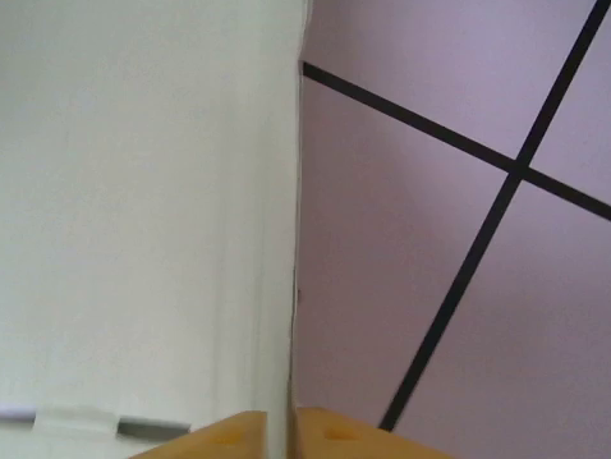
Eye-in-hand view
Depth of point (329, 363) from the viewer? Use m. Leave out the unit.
0.135
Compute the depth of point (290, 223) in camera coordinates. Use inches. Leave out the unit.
5.5
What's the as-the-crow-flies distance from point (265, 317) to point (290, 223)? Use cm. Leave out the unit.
2.7
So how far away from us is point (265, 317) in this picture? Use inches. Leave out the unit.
5.3
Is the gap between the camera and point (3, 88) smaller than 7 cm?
no
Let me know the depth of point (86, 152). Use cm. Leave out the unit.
14.3
